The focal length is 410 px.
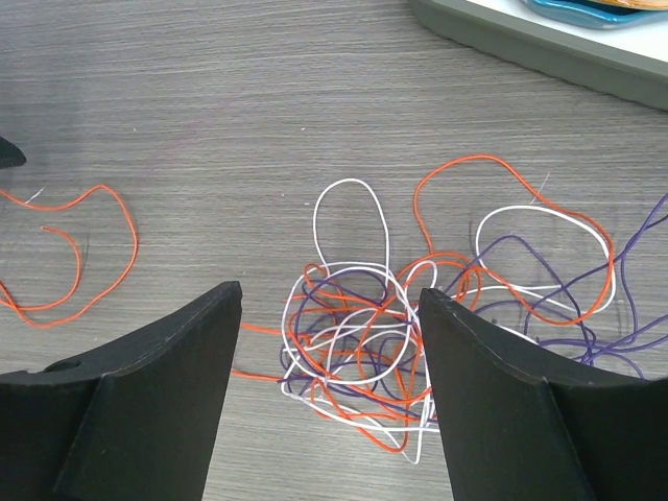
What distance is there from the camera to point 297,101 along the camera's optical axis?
1.122 ft

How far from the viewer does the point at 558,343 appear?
287mm

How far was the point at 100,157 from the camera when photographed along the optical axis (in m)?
0.363

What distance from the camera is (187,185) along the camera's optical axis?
0.347 meters

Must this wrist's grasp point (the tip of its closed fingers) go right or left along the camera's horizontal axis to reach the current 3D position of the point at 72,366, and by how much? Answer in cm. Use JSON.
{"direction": "left", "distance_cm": 4.6}

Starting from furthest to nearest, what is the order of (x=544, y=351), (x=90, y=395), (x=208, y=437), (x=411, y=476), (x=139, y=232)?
(x=139, y=232)
(x=411, y=476)
(x=208, y=437)
(x=544, y=351)
(x=90, y=395)

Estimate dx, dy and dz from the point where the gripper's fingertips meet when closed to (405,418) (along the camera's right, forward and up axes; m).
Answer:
(0.053, 0.140, -0.102)

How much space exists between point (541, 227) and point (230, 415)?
275 mm

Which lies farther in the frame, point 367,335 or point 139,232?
point 139,232

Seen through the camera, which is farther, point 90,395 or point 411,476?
point 411,476

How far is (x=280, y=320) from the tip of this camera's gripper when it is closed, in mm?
178

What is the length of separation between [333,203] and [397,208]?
50 millimetres

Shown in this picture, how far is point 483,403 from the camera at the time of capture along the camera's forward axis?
0.087 metres

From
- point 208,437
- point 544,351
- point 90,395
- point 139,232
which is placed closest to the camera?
point 90,395

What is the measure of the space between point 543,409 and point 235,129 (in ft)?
1.093

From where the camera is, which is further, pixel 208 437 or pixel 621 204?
pixel 621 204

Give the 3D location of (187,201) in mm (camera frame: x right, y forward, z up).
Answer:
(-125, 345, 41)

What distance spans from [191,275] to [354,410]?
0.168 metres

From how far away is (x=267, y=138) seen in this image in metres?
0.342

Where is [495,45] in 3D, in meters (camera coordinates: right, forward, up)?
(0.117, 0.297, 0.150)

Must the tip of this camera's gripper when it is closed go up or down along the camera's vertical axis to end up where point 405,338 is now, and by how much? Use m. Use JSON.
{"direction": "down", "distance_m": 0.048}

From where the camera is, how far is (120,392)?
0.224 feet

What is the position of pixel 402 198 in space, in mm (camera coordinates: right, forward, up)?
(52, 318, 40)

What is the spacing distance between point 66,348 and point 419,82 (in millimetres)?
368

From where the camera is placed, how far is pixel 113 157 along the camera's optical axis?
14.23 inches

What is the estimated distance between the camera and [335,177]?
32.8 cm

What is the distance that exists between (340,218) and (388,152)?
0.213 ft
